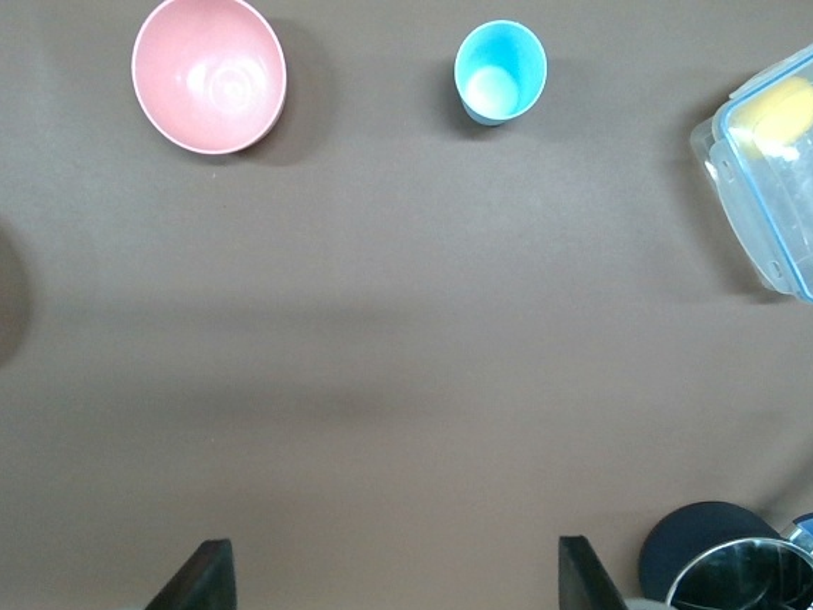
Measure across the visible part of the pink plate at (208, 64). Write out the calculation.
Physical size ≈ 13.6 cm
Opposite edges: (133, 76), (285, 76)
Size in pixels = 285 - 133 = 152 px
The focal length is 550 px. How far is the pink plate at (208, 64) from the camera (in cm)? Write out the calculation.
Distance from the camera = focal length · physical size / size in pixels = 550 · 13.6 / 152 = 49.2 cm
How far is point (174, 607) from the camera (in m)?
0.115
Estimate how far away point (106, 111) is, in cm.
53.9
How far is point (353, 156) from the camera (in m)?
0.544
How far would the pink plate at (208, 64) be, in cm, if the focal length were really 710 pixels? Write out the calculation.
Distance from the camera = focal length · physical size / size in pixels = 710 · 13.6 / 152 = 63.5 cm
